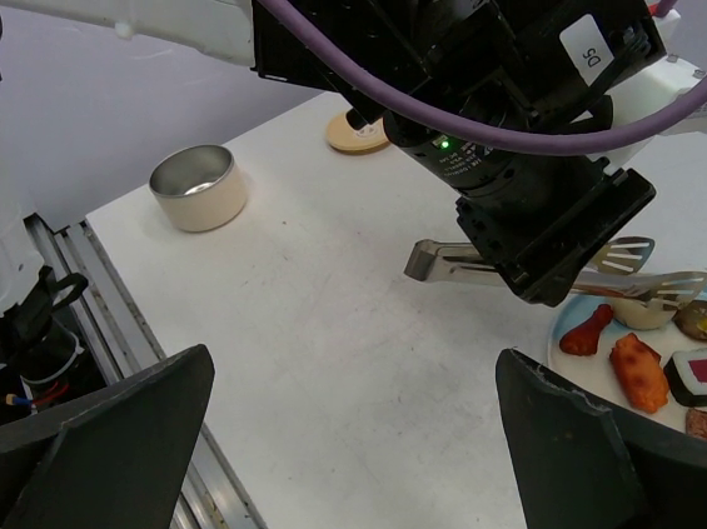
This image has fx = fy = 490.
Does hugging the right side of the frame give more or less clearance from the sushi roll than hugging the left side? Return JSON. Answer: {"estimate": "less"}
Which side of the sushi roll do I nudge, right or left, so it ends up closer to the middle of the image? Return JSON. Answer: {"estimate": "right"}
